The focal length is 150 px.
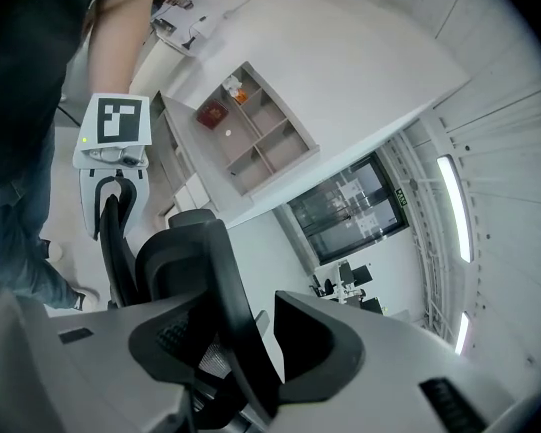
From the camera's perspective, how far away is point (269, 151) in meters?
1.074

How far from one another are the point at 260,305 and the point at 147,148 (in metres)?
2.173

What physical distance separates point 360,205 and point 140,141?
388.2cm

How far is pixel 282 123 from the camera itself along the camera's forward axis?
34.61 inches

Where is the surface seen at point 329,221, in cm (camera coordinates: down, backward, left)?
(11.6, -359.1, -142.5)

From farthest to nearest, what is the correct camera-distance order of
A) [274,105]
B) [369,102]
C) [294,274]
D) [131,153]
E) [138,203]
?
[294,274] → [274,105] → [369,102] → [138,203] → [131,153]

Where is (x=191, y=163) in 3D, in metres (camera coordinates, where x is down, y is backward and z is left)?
(-0.321, -0.798, 0.462)

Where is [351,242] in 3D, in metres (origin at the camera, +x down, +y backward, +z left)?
(0.616, -3.491, -1.973)

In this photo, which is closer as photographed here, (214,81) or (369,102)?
(369,102)

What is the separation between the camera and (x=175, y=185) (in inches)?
43.78

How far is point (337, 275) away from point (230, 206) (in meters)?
3.032

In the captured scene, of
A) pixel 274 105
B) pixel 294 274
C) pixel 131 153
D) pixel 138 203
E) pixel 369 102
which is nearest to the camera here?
pixel 131 153

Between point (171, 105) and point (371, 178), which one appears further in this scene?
point (371, 178)

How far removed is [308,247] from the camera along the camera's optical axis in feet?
12.185

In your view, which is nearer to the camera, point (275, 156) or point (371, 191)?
point (275, 156)

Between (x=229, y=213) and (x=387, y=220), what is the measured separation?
3698mm

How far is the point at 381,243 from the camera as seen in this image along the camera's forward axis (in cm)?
314.8

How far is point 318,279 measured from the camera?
373.4 cm

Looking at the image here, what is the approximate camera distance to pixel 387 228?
3.145 m

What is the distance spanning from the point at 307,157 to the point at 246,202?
1.685ft

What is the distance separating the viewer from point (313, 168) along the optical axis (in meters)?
0.992

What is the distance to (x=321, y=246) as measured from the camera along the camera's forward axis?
3756mm

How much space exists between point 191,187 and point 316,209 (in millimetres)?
3214
